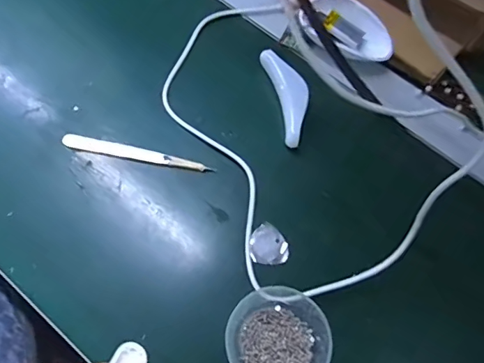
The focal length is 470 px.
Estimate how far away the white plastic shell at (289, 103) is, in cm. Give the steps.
Edges: (268, 49), (298, 146)
Actual span parallel to the image plane ≈ 8.7 cm
Apparent span = √((298 − 268)² + (146 − 49)²) = 102 px
Distance = focal length × actual span / apparent span = 470 × 8.7 / 102 = 40.1 cm
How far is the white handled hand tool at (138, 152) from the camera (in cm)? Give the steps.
Edges: (61, 139), (213, 170)
Actual span parallel to the image plane ≈ 12.7 cm
Apparent span = √((213 − 61)² + (170 − 139)²) = 155 px
Distance = focal length × actual span / apparent span = 470 × 12.7 / 155 = 38.5 cm
